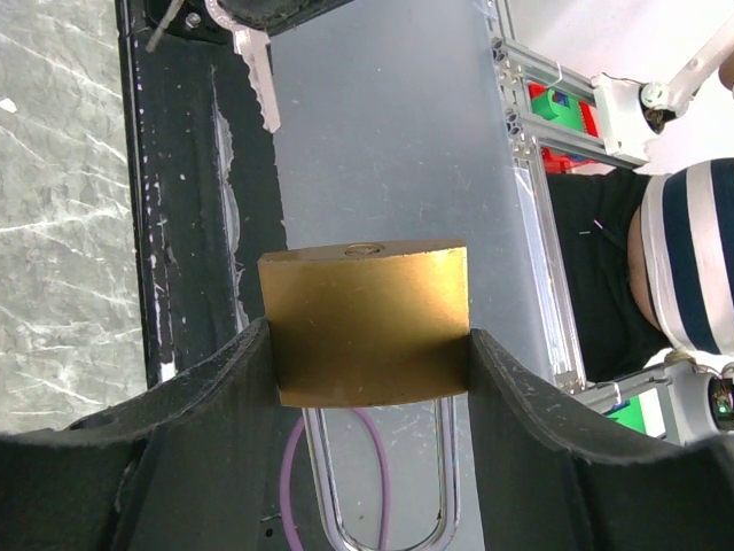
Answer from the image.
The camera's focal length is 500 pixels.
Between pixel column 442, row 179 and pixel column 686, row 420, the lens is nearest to pixel column 442, row 179.
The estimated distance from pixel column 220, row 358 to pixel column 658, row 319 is 37.6 inches.
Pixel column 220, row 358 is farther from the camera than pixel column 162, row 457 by 1.8 inches.
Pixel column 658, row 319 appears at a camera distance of 34.4 inches.
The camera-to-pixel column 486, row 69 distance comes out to 28.5 inches.
